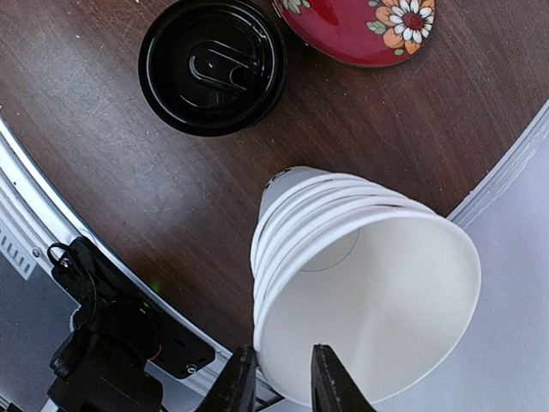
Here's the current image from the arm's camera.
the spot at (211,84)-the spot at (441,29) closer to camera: The spot at (211,84)
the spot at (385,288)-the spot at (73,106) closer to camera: The spot at (385,288)
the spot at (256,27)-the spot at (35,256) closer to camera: The spot at (256,27)
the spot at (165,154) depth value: 23.5 centimeters
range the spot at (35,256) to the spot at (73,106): 16.8 centimeters
